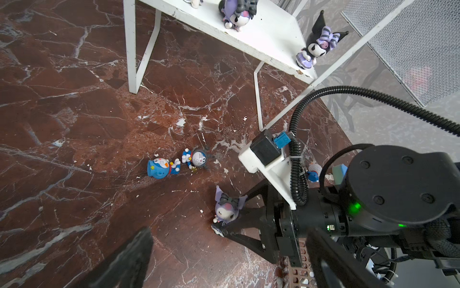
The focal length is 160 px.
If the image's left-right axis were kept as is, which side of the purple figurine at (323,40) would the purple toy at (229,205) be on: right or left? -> left
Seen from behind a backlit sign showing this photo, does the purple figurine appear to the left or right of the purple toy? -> left
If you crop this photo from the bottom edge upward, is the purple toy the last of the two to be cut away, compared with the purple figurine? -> no
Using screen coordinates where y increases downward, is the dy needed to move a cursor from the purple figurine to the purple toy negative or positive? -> positive
